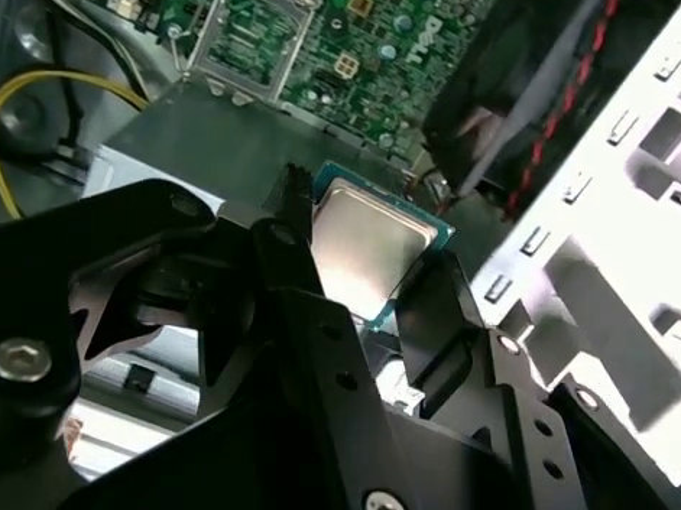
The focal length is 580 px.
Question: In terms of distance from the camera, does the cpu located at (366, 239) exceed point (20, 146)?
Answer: no

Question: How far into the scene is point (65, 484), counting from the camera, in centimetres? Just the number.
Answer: 6.4

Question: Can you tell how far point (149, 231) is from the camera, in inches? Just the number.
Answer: 3.8

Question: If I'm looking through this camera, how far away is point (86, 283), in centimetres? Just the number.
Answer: 8.3

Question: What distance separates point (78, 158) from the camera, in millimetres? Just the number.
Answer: 353

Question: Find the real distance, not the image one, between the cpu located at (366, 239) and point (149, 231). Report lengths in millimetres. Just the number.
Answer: 68

